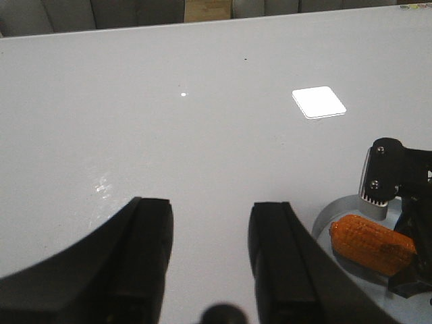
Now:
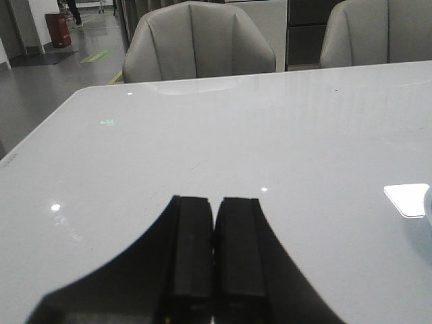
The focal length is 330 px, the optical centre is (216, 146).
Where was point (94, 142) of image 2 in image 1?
out of view
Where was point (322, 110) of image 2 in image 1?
[231, 93]
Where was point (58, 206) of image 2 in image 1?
out of view
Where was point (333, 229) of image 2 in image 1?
[233, 270]
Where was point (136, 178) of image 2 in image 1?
[28, 213]
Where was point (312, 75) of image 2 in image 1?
[223, 32]
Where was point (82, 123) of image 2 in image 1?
out of view
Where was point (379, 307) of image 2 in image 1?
out of view
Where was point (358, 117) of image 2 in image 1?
[265, 104]
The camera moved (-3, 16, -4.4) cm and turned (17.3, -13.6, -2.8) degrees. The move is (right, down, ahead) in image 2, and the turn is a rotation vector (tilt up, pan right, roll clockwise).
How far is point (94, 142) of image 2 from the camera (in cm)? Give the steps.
In image 1: out of view, so can't triangulate
Estimated depth ≈ 58.4 cm
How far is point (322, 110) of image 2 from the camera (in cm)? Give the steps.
In image 1: (231, 93)
Lens distortion: small
With the camera's turn undone = (231, 93) rotated by (-17.3, 13.6, 2.8) degrees = (313, 197)
Disparity in y = 197 − 110 = 87 px
Pixels from centre = 197 − 146 = 51 px
Depth = (focal length × move down − pixels from centre × move ahead) ÷ disparity = (330 × 16 − 51 × (-4.4)) ÷ 87 = (5280 − (-224.4)) ÷ 87 = 5504.4 ÷ 87 = 63.3 cm
